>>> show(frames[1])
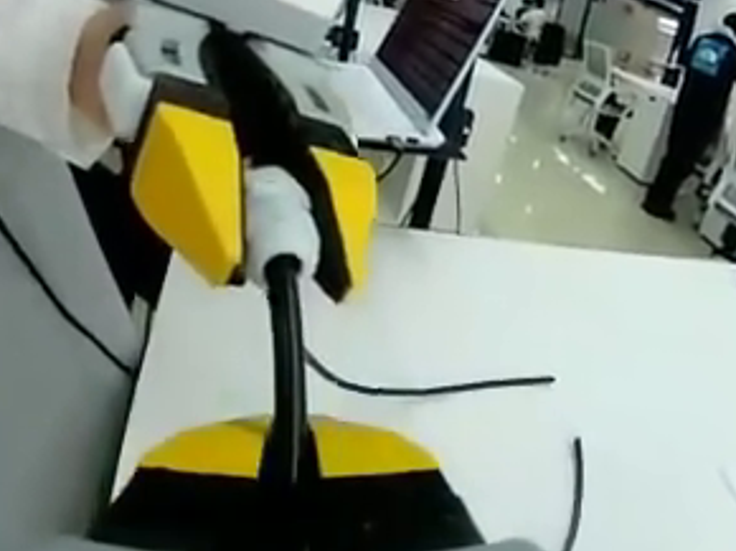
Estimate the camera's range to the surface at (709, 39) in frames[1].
2769 mm.
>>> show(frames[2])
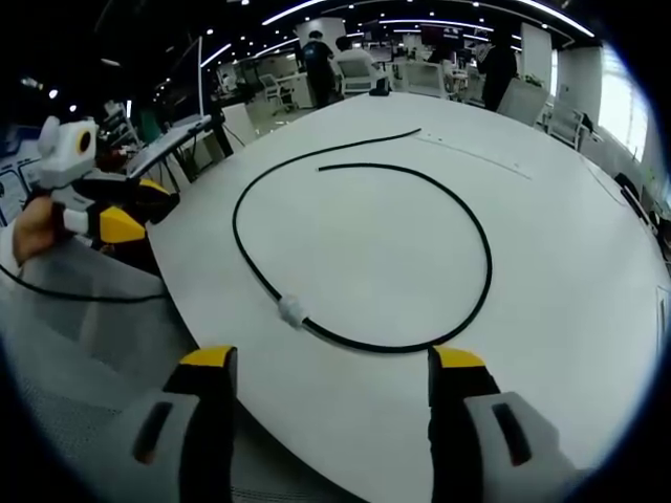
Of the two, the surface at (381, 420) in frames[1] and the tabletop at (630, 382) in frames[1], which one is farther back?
The tabletop at (630, 382) in frames[1].
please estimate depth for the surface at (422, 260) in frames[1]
688 mm.
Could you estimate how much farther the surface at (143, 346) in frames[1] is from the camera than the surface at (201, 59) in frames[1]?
288 mm.
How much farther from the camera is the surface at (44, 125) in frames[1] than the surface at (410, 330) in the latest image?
45 mm.
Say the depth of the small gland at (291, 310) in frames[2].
216 mm.
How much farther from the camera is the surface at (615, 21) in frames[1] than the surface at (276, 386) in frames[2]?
4858 mm.
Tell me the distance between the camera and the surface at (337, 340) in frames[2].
195 mm.
